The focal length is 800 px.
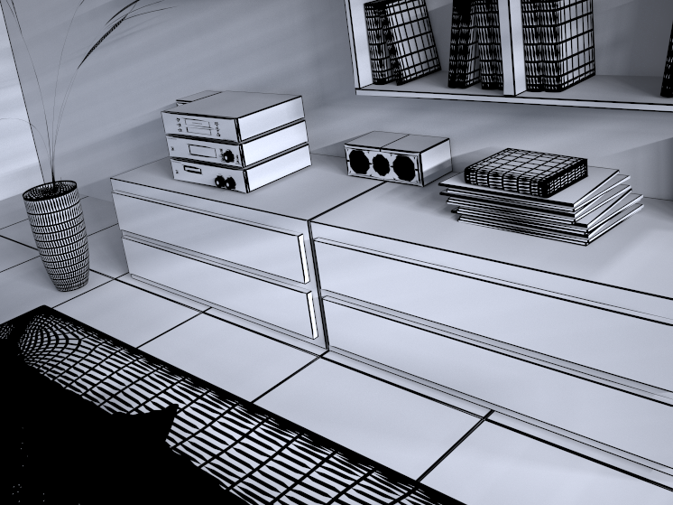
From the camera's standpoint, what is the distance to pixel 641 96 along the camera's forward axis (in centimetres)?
195

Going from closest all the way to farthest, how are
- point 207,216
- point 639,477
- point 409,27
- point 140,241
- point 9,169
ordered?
point 639,477 < point 409,27 < point 207,216 < point 140,241 < point 9,169

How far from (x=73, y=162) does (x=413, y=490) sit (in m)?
3.84

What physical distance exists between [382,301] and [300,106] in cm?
89

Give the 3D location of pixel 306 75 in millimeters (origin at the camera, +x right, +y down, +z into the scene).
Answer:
(-115, -678, 3000)

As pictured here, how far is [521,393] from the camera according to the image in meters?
2.11

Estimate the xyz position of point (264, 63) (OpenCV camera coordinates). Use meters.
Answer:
(-0.29, -0.76, 3.13)

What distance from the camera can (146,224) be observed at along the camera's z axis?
308cm

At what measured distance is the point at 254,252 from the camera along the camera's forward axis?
2.66m

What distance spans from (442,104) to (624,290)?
103cm

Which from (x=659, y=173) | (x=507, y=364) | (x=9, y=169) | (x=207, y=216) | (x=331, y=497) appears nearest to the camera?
(x=331, y=497)

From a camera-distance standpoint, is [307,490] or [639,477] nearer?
[307,490]

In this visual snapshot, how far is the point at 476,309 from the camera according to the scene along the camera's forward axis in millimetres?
2100

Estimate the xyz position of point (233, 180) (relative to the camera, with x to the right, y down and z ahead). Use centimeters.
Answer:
(-36, -25, 277)

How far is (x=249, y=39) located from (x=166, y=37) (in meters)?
0.57

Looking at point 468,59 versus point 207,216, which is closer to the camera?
point 468,59

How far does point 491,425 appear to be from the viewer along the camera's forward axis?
85.7 inches

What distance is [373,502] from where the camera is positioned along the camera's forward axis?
113 centimetres

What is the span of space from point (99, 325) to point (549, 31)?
1924 mm

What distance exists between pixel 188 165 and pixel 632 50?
5.17 ft

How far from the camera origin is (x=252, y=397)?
2.43m

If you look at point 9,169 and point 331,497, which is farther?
point 9,169

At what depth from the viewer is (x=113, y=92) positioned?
3.97 metres
